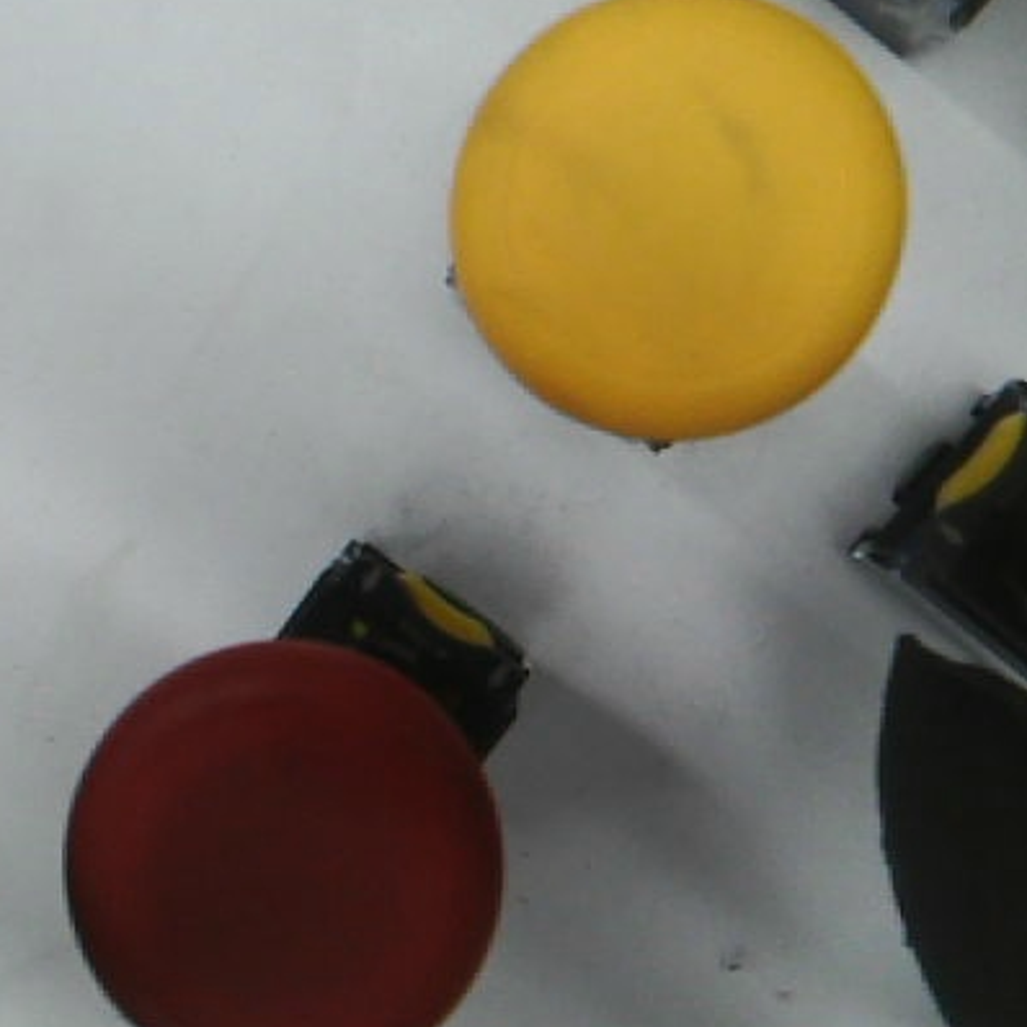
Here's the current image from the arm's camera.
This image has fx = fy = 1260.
In this image, is the yellow button located at (682, 210) narrower than 5 cm? Return JSON. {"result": true}
How far off is the red button located at (285, 863) from the yellow button located at (682, 210) (centimeters)? Return JSON. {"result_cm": 6.5}
depth from camera for the yellow button located at (682, 210)
Measure in centimeters. Return JSON. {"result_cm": 10.5}
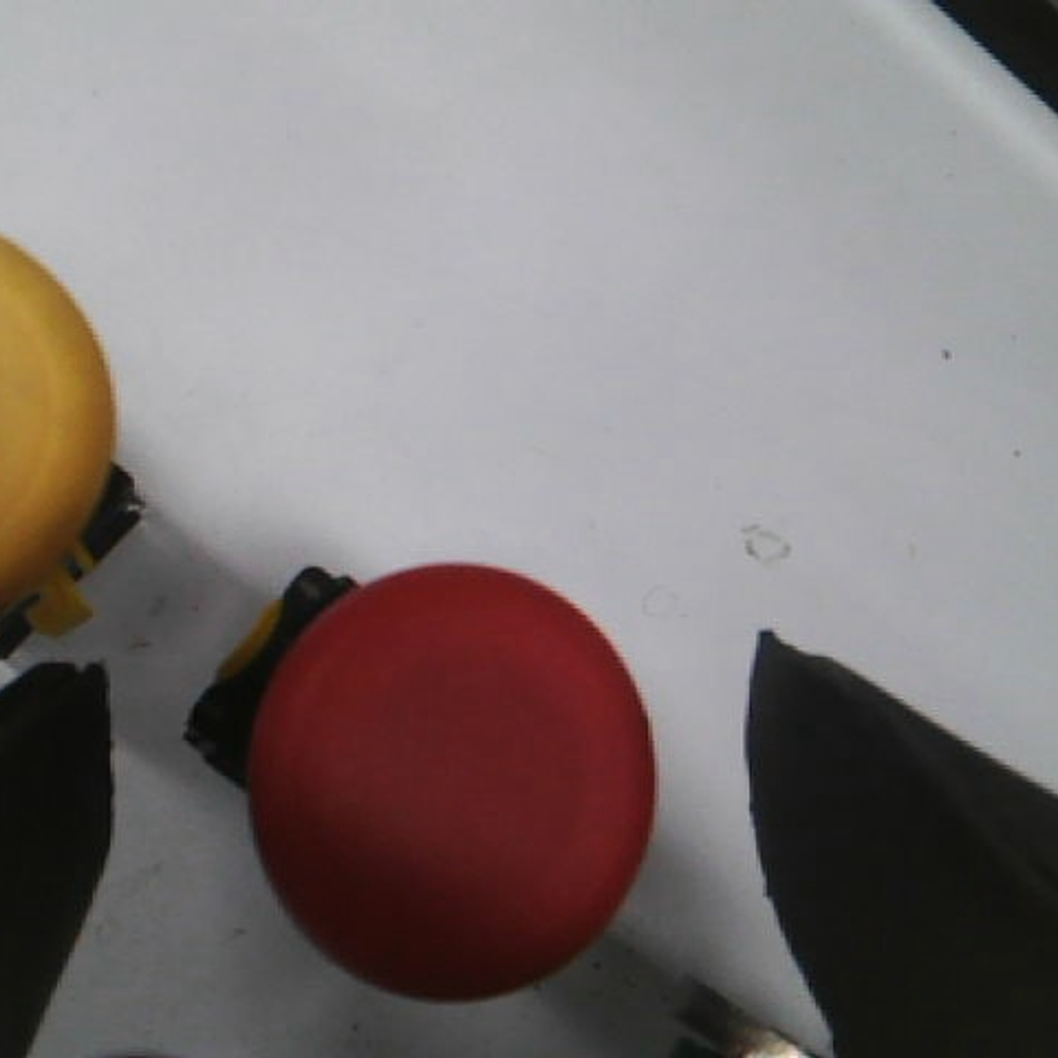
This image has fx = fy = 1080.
How far off is the white bench located at (605, 267) from the round red mushroom-cap button located at (448, 776) (centimeters)? Return JSON. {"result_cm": 12.1}
depth from camera for the round red mushroom-cap button located at (448, 776)
Measure in centimeters. Return JSON. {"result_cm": 9.7}
